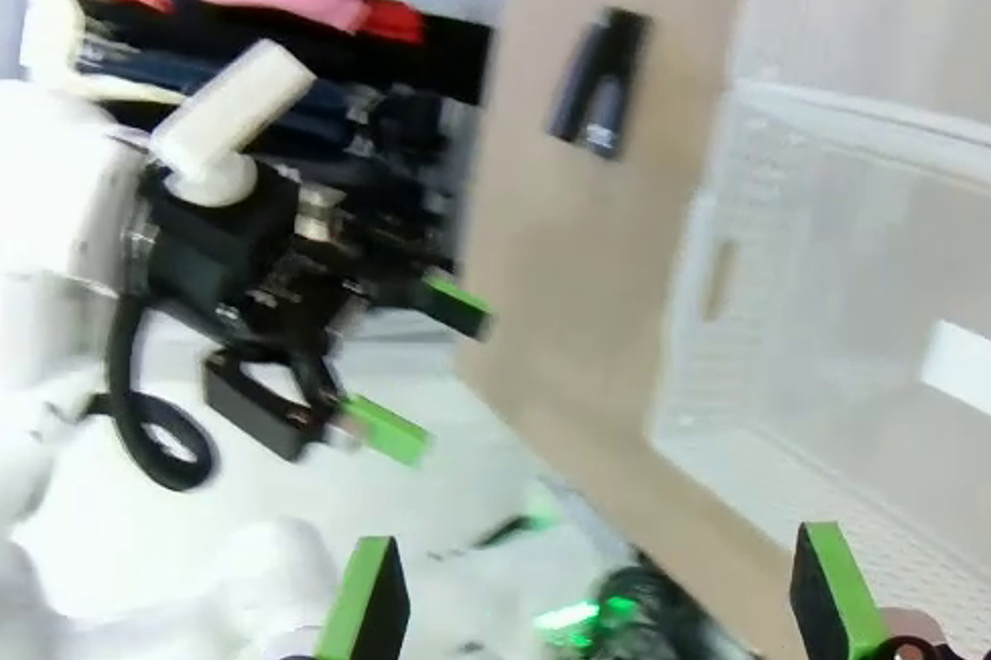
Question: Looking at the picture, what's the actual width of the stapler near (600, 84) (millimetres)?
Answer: 52 millimetres.

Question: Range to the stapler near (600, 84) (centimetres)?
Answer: 54.9 centimetres.

